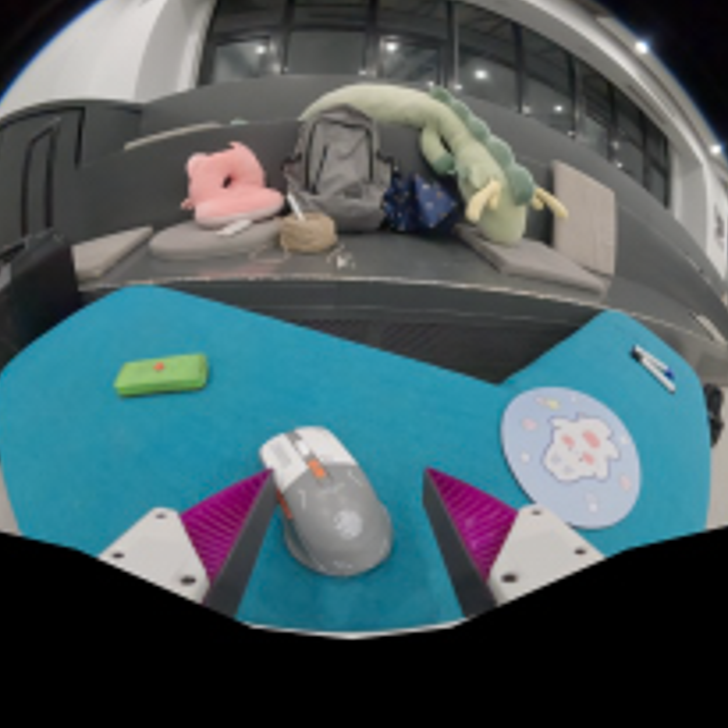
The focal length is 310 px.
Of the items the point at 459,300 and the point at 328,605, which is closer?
the point at 328,605

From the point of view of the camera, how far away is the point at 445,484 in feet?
0.457

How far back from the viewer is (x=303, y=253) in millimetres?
710

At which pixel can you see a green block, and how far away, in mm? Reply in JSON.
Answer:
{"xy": [161, 378], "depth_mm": 272}

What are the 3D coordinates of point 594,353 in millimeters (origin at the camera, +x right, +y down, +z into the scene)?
(418, -17, 446)

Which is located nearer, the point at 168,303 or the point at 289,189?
the point at 168,303

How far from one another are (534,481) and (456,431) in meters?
0.091

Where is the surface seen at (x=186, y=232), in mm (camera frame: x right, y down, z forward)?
(-525, -390, 754)

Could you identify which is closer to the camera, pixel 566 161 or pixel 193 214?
pixel 193 214

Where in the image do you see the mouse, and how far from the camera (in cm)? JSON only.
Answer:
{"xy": [328, 513], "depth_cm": 14.0}

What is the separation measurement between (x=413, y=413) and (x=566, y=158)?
214.7 centimetres

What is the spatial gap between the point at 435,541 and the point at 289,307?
1.707 ft

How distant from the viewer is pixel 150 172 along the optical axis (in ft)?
2.594

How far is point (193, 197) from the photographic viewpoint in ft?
2.539

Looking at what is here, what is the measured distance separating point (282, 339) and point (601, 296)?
99.7 cm

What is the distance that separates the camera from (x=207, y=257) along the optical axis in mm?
657

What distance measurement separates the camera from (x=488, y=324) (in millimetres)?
681

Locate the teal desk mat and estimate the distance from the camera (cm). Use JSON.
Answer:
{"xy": [168, 459], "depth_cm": 21.9}

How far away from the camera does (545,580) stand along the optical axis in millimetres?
58

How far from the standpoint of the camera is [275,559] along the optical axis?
0.559 ft
